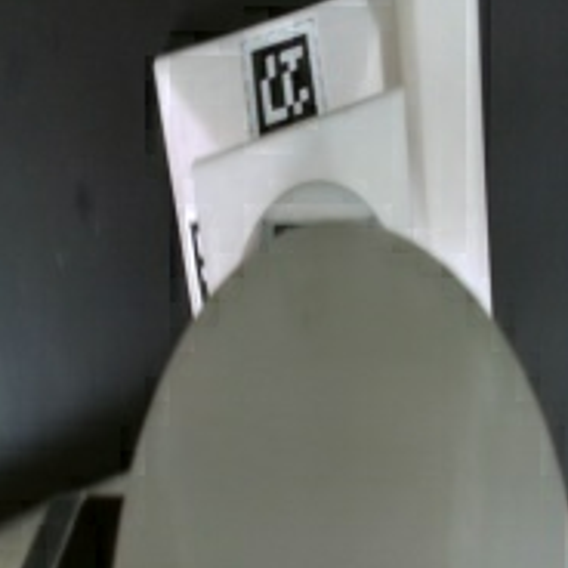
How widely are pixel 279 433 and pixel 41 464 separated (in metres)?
0.17

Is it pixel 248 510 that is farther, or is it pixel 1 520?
pixel 1 520

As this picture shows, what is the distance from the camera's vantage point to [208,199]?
128mm

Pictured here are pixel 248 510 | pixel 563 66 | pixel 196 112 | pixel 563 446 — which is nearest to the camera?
pixel 248 510

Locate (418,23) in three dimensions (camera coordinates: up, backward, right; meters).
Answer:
(0.047, -0.155, 0.043)

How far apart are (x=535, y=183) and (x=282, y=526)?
17.3cm

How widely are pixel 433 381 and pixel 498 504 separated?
1.3cm

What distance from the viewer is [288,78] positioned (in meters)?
0.17

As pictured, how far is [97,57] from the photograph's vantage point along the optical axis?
178 millimetres

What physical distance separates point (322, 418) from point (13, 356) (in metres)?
0.17

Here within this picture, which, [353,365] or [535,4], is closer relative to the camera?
[353,365]

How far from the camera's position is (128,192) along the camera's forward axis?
0.614ft

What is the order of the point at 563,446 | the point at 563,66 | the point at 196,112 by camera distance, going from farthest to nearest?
the point at 563,446 > the point at 563,66 > the point at 196,112

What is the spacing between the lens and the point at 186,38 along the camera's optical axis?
0.18 meters

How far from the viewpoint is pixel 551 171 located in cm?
19.8

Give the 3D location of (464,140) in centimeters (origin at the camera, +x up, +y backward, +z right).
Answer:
(2.7, -16.2, 6.1)

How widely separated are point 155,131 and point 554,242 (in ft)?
0.54

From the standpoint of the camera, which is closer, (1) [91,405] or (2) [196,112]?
(2) [196,112]

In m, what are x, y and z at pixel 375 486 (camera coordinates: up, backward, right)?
(-0.016, -0.068, 0.013)

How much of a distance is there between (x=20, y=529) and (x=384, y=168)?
0.16 m

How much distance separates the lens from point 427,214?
0.17 metres

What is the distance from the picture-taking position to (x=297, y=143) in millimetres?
126

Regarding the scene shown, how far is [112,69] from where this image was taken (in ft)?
0.59
